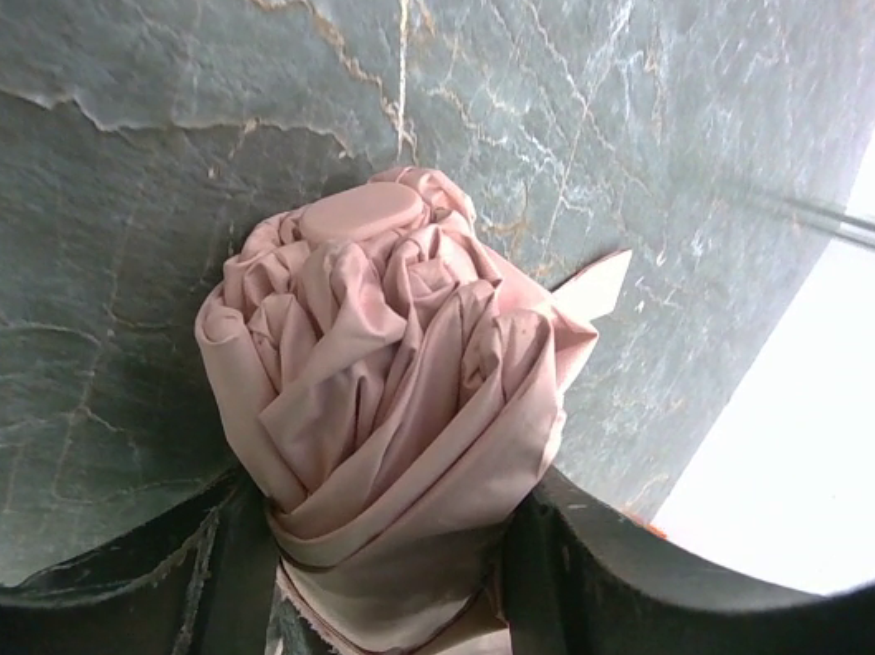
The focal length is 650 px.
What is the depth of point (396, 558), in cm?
11.1
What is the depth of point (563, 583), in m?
0.083
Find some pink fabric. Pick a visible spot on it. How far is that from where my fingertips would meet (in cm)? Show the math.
Where the fingertips would meet: at (386, 456), depth ≈ 14.9 cm
Pink fabric: at (391, 368), depth ≈ 10.2 cm
Ahead = object depth − fingertip depth = 10.2 − 14.9 = -4.7 cm
Right of the fingertips ≈ 0.1 cm
Down from the fingertips ≈ -2.0 cm
Distance = √(ahead² + right² + down²) = √((-4.7)² + 0.1² + (-2.0)²) = 5.1 cm
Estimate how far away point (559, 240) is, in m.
0.210
